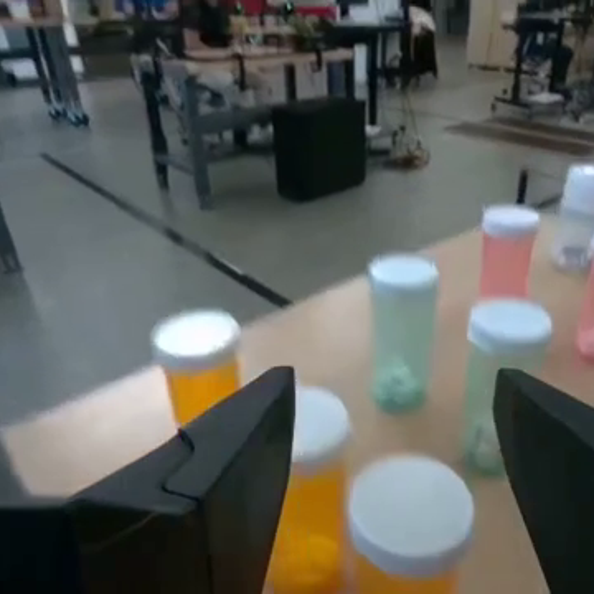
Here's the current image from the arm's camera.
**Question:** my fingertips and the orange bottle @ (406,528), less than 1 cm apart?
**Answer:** no

